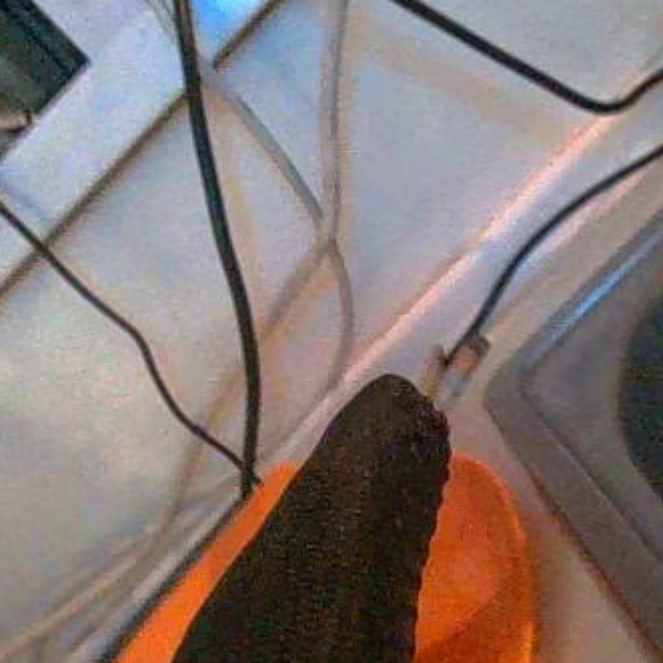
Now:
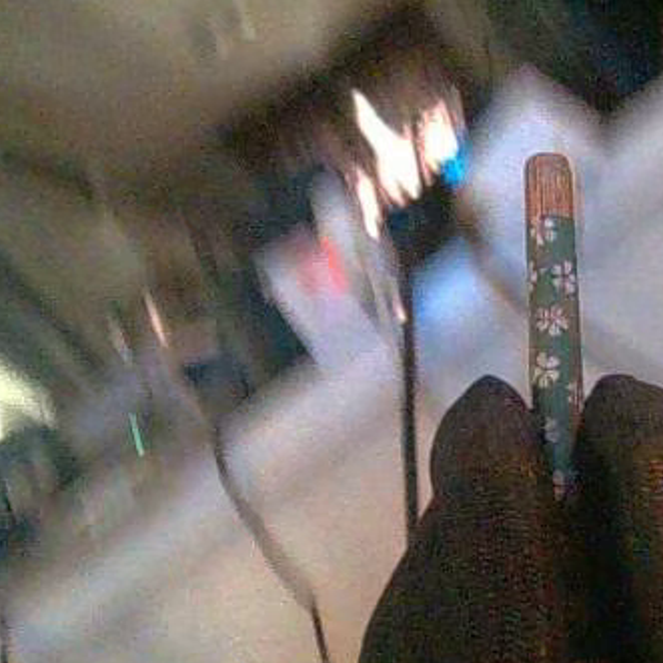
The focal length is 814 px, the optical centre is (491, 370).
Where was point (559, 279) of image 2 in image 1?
moved
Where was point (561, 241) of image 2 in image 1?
moved
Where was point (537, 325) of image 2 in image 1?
moved
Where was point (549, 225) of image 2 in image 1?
moved
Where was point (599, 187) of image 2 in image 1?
out of view
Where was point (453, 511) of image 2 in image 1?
on the gripper
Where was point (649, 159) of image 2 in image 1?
out of view
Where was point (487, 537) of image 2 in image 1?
on the gripper
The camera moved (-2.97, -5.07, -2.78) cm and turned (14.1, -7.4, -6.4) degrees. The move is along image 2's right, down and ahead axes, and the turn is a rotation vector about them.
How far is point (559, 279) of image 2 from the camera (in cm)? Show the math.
Match in image 1: it moved, so can't triangulate
Estimated depth ≈ 10.8 cm
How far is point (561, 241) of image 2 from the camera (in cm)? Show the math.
Match in image 1: it moved, so can't triangulate
Estimated depth ≈ 11.2 cm
